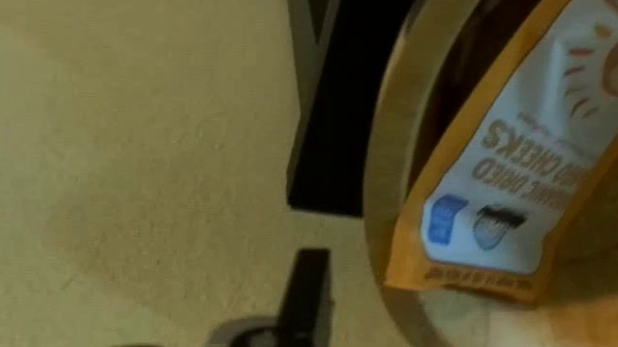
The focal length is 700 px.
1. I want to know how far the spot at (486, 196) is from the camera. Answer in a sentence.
The depth is 276 mm.
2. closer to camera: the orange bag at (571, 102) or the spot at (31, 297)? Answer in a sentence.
It's the orange bag at (571, 102).
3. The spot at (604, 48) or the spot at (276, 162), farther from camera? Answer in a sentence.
I'd go with the spot at (276, 162).
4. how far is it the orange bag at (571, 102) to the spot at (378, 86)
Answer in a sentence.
It comes to 132 mm.
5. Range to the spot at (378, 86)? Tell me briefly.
About 385 mm.
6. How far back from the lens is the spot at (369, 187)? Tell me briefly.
Approximately 241 mm.
